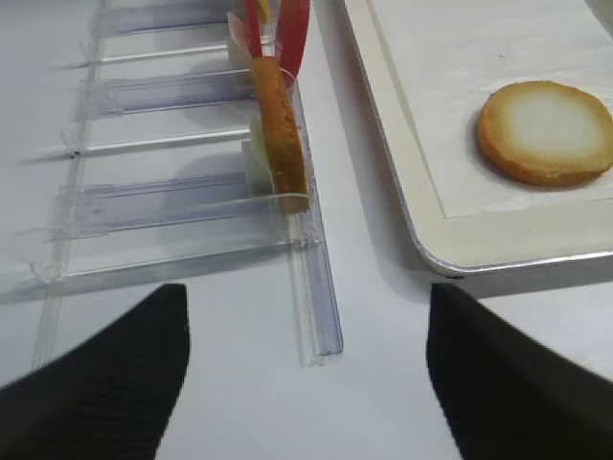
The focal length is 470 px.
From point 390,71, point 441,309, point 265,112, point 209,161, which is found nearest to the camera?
point 441,309

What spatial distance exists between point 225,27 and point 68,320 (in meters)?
0.298

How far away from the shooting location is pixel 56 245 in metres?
0.322

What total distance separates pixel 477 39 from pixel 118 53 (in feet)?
1.073

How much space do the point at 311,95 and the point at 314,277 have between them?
16.9 centimetres

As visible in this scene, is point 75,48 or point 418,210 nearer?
point 418,210

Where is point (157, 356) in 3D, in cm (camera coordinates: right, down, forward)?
(-3.1, 3.1, 9.9)

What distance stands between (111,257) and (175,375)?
0.751ft

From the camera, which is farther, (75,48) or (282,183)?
(75,48)

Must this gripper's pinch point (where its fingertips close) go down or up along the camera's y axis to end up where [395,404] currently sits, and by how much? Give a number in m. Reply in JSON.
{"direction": "down", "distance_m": 0.080}

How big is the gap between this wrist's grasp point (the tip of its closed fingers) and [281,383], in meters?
0.164

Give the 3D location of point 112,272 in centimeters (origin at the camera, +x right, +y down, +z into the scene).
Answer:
(-12.8, 4.2, 31.0)

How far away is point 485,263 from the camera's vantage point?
0.994 ft

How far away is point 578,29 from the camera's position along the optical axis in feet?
1.411

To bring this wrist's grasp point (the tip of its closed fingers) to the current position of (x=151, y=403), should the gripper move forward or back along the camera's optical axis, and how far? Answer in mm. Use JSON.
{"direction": "back", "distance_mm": 25}

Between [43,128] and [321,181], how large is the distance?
9.11 inches

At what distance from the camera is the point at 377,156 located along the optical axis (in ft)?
1.176

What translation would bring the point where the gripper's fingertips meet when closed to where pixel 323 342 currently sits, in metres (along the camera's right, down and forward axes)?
(0.008, 0.052, 0.158)

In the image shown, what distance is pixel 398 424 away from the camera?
25.4cm

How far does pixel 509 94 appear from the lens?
0.365 meters

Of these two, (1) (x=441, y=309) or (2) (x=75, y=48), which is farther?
(2) (x=75, y=48)

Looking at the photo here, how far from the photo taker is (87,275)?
0.309 m

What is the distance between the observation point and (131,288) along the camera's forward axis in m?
0.303

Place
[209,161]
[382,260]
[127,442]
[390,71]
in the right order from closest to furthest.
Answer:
[127,442], [382,260], [209,161], [390,71]

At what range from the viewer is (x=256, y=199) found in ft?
1.115

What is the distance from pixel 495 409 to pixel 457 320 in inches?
0.79

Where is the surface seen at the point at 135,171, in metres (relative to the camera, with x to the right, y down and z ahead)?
(-0.130, -0.028, 0.357)
